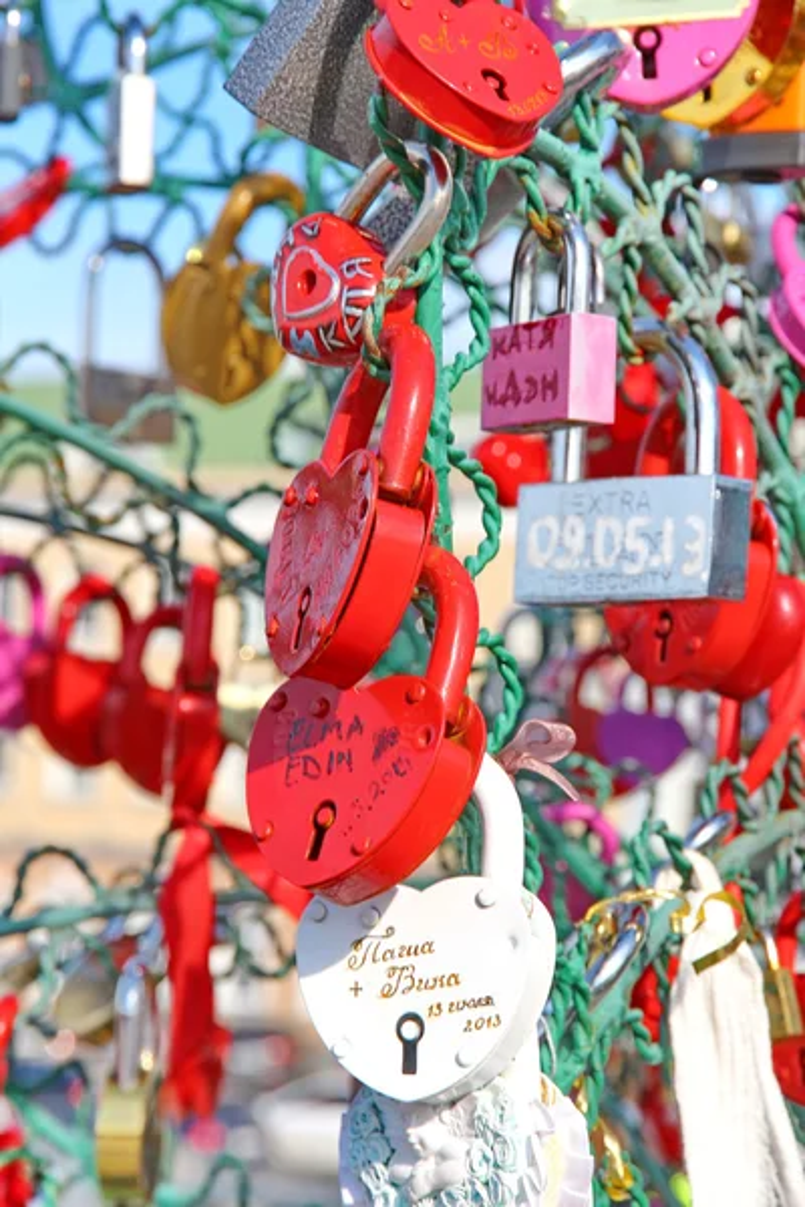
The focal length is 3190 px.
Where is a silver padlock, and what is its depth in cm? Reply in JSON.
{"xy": [638, 513], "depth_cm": 96.3}
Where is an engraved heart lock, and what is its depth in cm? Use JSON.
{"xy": [355, 522], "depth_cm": 81.7}
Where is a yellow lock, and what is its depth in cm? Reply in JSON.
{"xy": [131, 1095], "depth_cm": 116.3}
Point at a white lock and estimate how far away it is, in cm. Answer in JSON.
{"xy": [433, 968], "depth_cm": 83.4}
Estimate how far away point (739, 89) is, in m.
1.141
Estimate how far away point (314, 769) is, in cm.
83.5
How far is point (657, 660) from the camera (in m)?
1.072
